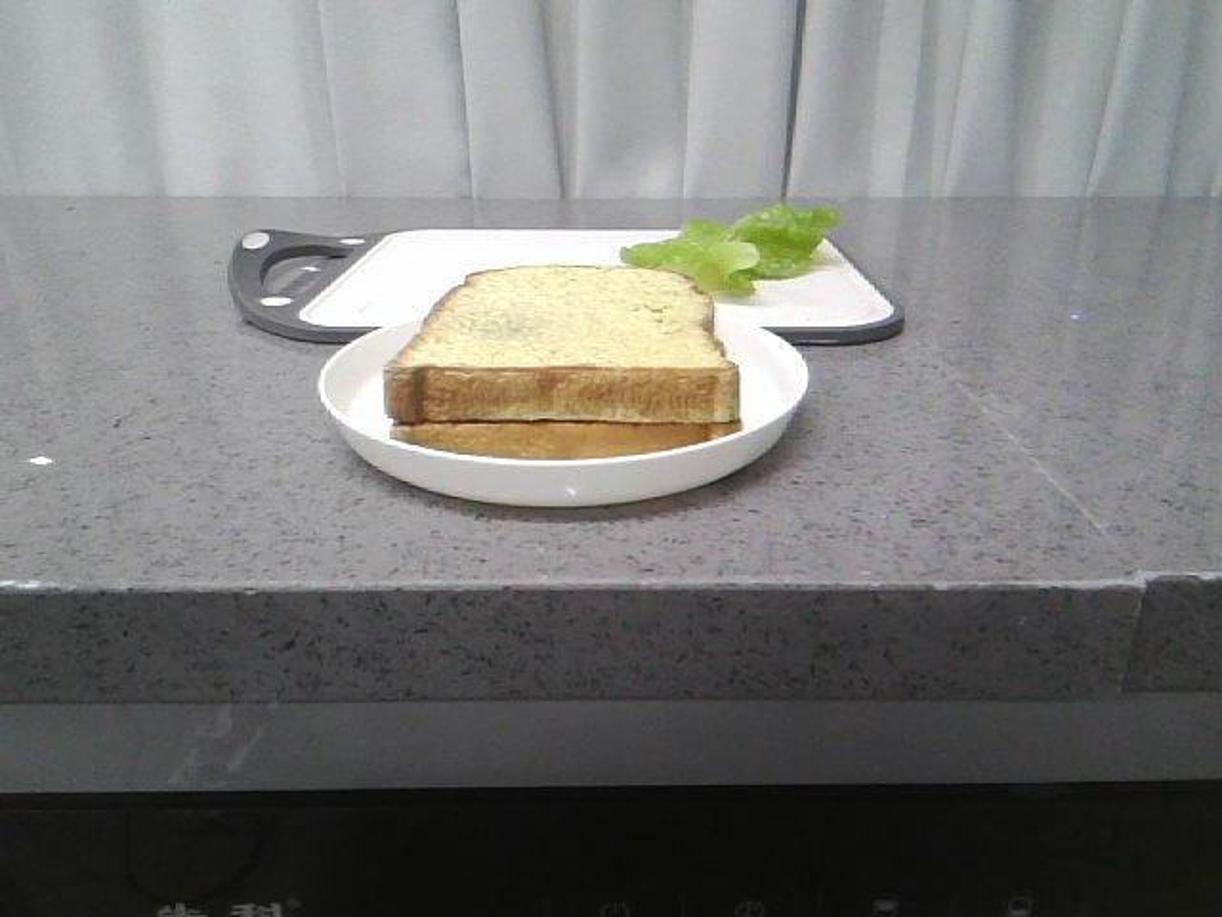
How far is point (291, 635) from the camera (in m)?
0.26
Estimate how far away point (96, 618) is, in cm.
26.1
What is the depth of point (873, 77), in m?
0.83
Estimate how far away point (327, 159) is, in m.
0.84
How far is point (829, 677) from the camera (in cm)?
27.0
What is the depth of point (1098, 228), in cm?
85.0
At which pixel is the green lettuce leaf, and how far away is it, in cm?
(776, 239), 54.7 cm
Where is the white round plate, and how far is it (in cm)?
(352, 369), 37.7 cm
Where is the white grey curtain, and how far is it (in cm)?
(102, 100), 81.9 cm
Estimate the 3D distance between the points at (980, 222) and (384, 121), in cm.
53.9
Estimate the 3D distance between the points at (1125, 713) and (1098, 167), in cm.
68.9
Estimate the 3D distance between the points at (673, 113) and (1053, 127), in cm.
34.7
